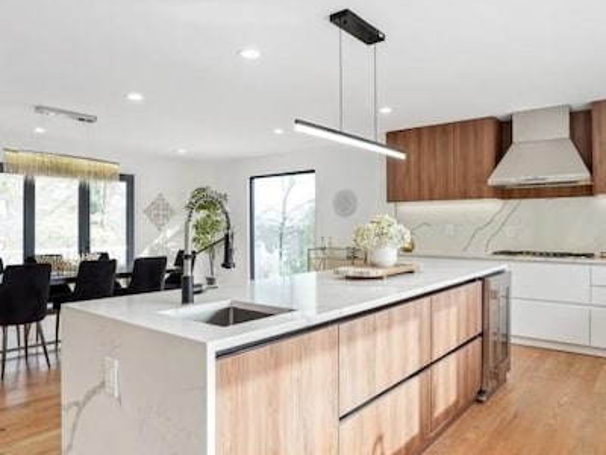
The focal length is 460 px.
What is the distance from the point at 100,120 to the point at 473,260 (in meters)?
4.15

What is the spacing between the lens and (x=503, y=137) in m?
5.10

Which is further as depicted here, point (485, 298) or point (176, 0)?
point (485, 298)

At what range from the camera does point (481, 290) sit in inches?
128

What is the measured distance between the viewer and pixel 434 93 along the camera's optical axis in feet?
13.0

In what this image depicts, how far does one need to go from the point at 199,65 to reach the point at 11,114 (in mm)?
2589

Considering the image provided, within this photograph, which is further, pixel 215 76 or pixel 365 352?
pixel 215 76

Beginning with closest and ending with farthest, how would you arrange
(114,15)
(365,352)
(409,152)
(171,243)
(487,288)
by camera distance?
(365,352) < (114,15) < (487,288) < (409,152) < (171,243)

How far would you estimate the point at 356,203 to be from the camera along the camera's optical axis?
21.8 ft

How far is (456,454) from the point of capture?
2526 mm

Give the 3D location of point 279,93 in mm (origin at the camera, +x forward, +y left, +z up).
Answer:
(3922, 206, 1159)

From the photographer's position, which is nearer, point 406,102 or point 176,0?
point 176,0

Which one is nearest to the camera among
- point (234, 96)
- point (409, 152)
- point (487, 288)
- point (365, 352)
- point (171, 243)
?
point (365, 352)

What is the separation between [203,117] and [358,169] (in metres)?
2.63

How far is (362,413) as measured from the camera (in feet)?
6.47

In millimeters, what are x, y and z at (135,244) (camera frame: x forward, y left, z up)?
(7124, 2635, -268)

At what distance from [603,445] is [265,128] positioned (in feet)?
13.9

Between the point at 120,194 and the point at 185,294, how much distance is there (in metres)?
5.67

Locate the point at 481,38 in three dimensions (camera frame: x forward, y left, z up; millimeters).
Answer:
(2808, -1085, 1155)

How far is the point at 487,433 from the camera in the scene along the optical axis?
2779mm

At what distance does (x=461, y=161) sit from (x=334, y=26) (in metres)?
2.98

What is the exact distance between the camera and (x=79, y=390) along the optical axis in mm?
1731

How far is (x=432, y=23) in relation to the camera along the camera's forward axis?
8.46 feet
